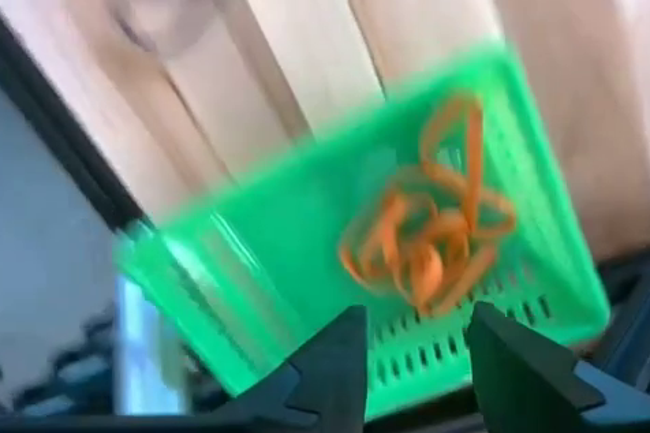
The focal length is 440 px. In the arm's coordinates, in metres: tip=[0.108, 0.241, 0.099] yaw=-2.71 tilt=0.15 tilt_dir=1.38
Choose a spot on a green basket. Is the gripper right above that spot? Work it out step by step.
Green basket: pixel (235, 268)
Where the gripper would land: (426, 186)
Error right in the picture ≈ -0.087 m
Error up in the picture ≈ -0.038 m
Picture right, in the arm's axes = (cos(yaw), sin(yaw)) = (cos(-2.71), sin(-2.71)) = (-0.908, -0.418)
Picture up, in the arm's axes = (-sin(yaw), cos(yaw)) = (0.418, -0.908)
Move = error right × picture right + error up × picture up = -0.087 × (-0.908, -0.418) + (-0.038) × (0.418, -0.908) = (0.063, 0.071) m
Target = tip + move = (0.108, 0.241) + (0.063, 0.071) = (0.171, 0.312) m
Distance to move = √(0.063² + 0.071²) = 0.095 m
Lined up (within 0.02 m)? 0.095 ≥ 0.02, so no
